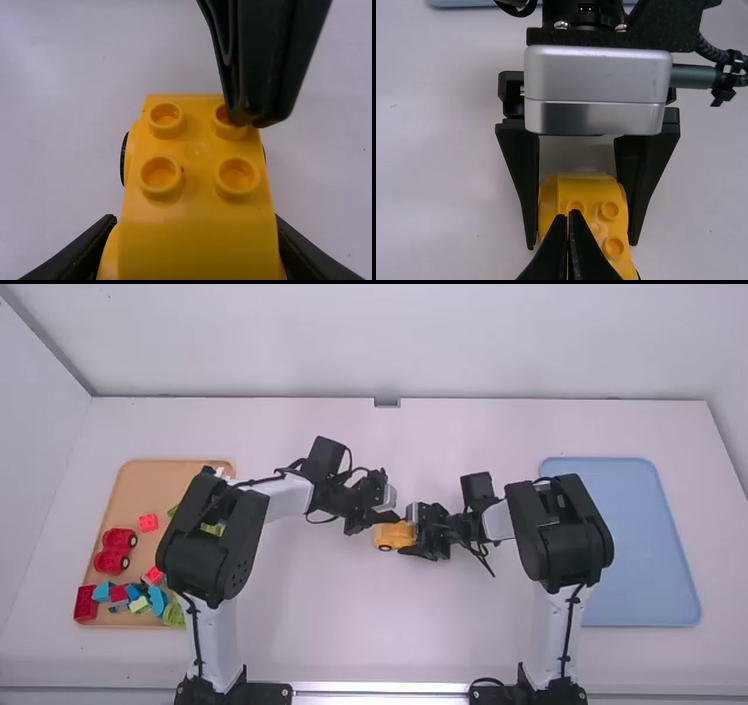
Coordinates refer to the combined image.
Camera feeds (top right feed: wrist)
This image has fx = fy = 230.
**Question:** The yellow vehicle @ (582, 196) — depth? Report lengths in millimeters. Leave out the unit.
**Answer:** 121

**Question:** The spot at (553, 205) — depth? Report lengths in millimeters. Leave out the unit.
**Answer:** 136

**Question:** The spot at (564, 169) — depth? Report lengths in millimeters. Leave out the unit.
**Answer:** 190

